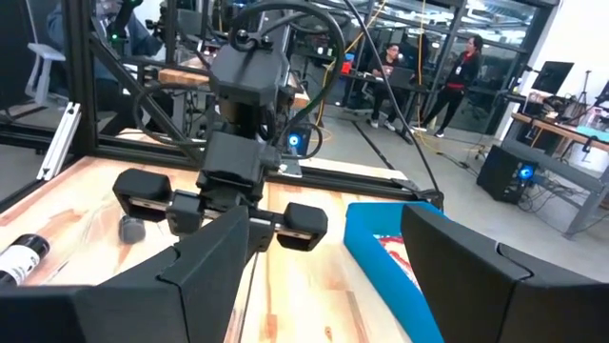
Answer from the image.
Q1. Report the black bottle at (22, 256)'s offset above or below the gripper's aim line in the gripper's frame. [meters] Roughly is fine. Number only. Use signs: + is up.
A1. -0.15

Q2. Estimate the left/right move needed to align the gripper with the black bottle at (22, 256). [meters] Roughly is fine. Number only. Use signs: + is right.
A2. -0.32

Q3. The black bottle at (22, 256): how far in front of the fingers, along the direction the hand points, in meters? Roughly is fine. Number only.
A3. 0.18

